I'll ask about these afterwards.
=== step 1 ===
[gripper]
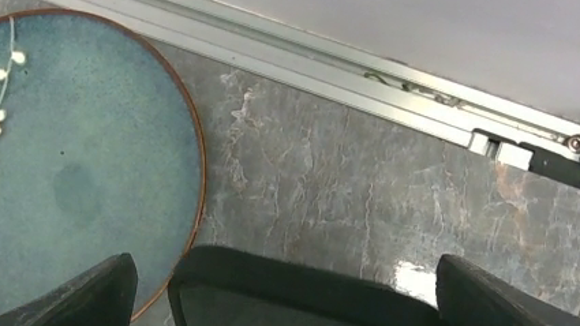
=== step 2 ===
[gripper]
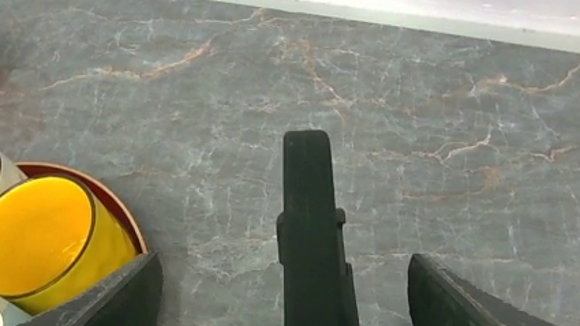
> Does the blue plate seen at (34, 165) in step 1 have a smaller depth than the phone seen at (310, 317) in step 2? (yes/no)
no
